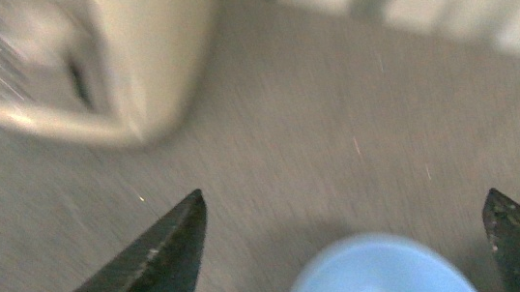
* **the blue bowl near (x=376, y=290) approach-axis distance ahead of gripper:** 9 centimeters
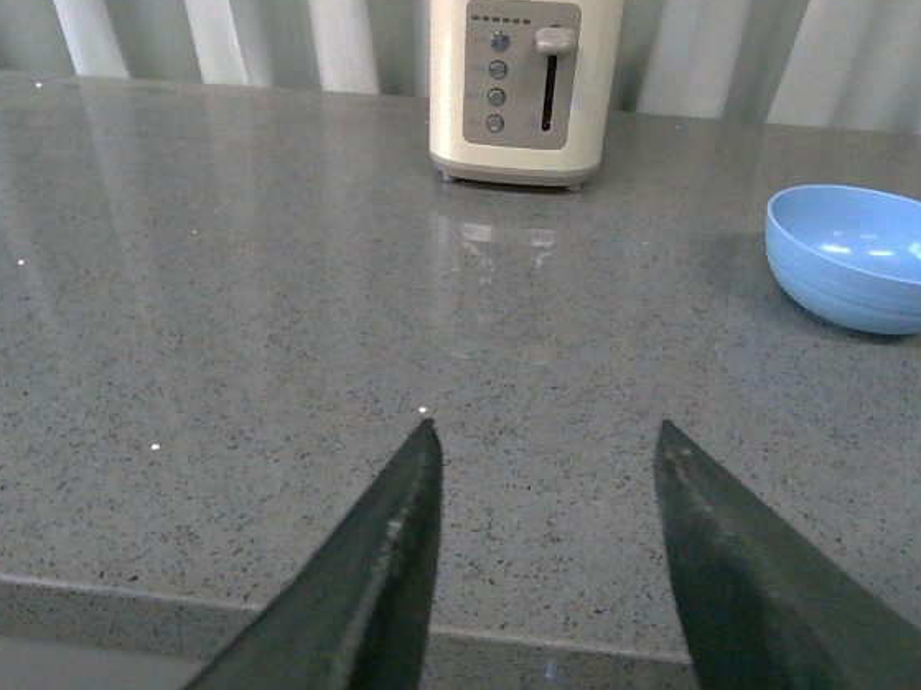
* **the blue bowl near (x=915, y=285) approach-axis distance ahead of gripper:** 22 centimeters
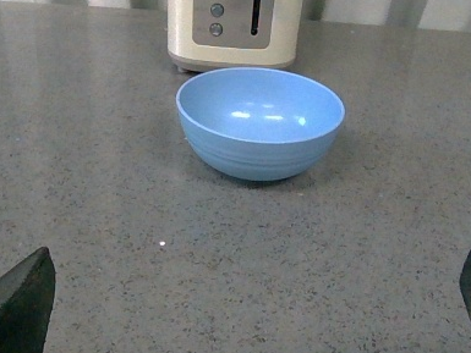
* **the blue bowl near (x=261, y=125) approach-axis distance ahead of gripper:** 33 centimeters
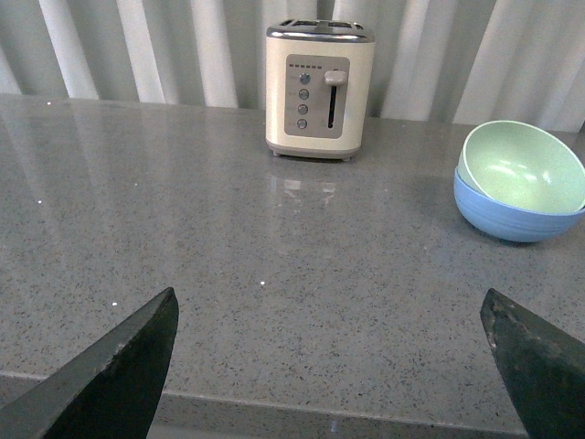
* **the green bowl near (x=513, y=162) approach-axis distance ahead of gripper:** 34 centimeters
